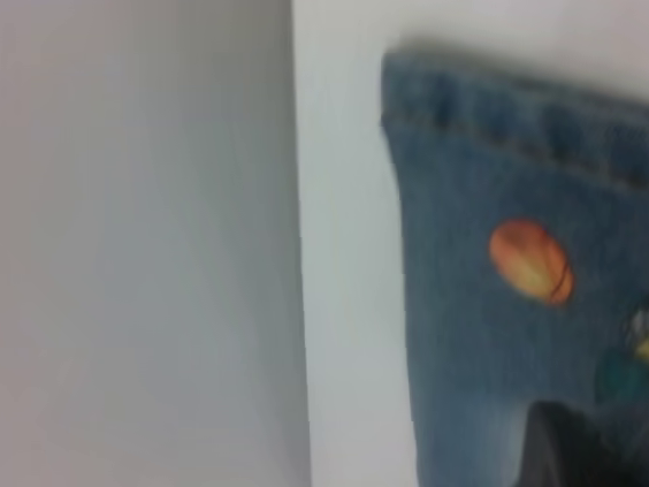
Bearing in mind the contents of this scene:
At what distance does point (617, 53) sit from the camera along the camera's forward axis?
165mm

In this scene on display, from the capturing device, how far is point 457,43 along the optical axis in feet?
0.67

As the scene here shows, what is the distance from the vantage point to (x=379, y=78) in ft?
0.79

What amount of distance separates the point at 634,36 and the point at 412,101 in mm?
72

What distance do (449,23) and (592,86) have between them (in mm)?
46

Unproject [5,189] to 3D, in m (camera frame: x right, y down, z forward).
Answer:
(-0.126, -0.021, 0.278)

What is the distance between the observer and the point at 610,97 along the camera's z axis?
0.17m

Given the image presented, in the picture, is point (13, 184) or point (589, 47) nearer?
point (589, 47)

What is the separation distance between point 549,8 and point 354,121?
106mm

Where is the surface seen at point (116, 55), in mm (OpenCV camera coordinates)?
(-82, -74, 280)

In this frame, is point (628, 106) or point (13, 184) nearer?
point (628, 106)

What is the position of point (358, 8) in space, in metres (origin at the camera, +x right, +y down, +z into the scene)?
(0.011, -0.076, 0.230)

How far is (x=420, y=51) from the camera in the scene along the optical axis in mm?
218

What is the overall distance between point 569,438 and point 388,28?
15.2 cm

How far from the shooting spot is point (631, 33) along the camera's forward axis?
0.524 ft

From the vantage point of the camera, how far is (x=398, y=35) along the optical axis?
0.22 meters

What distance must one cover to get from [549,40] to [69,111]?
18.6 cm

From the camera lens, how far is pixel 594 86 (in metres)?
0.18

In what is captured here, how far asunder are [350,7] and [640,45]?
102 mm

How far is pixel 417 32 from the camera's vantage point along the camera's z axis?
0.704ft
